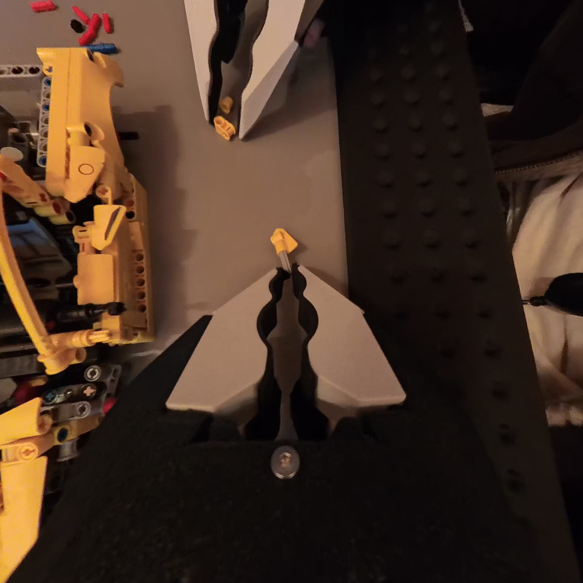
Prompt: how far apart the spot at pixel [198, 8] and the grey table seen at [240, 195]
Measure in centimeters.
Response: ~10.0 cm

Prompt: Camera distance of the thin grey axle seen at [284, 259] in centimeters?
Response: Estimated at 15.1 cm.

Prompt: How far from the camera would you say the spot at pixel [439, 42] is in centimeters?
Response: Somewhere near 18.3 cm.

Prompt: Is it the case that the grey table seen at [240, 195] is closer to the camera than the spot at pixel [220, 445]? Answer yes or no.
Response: No

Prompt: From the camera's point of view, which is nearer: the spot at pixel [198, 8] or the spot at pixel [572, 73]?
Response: I'd say the spot at pixel [198, 8].

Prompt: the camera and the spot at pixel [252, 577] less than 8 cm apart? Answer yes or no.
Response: Yes

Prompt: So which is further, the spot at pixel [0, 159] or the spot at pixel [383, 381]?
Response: The spot at pixel [0, 159], by depth.

